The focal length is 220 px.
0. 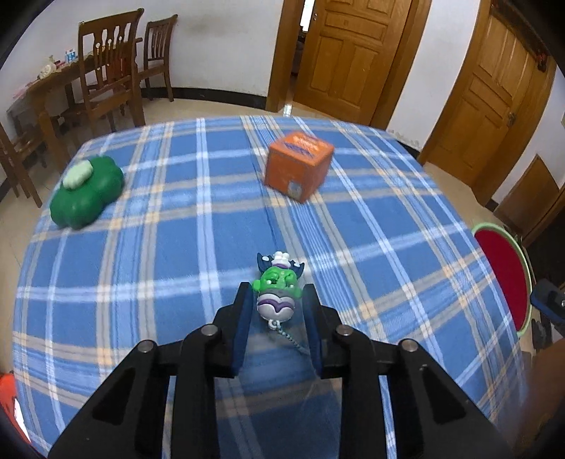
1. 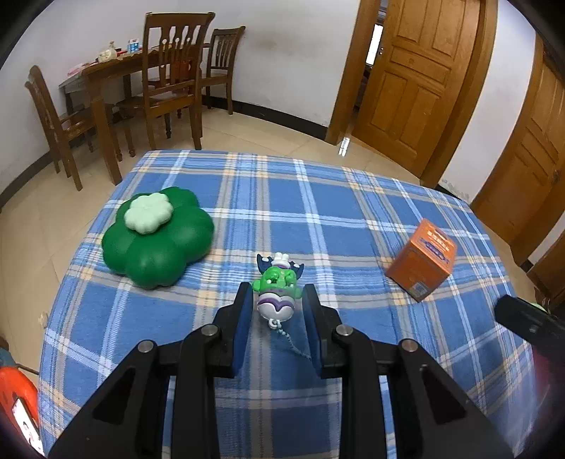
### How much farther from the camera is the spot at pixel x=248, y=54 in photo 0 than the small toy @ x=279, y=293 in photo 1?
114 cm

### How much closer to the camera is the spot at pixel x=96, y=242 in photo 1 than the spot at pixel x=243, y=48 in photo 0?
107 cm

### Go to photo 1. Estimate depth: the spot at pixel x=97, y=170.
Approximately 108 cm

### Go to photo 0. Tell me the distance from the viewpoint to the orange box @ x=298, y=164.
Approximately 17 cm

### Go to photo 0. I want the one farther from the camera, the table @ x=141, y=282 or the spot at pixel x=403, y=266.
The spot at pixel x=403, y=266

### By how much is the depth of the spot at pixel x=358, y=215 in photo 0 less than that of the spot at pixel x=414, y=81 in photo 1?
98 cm

